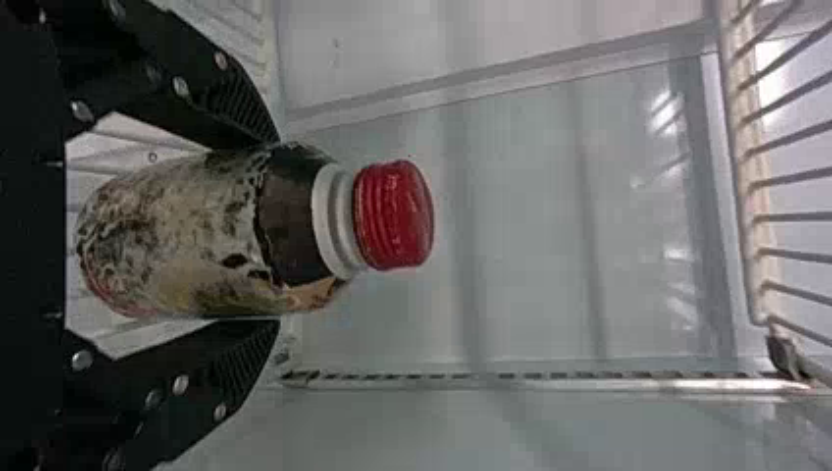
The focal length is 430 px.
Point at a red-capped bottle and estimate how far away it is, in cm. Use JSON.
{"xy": [185, 236], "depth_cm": 14.1}
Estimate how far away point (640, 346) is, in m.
0.258
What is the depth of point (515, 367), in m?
0.275
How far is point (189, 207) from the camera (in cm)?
14.4
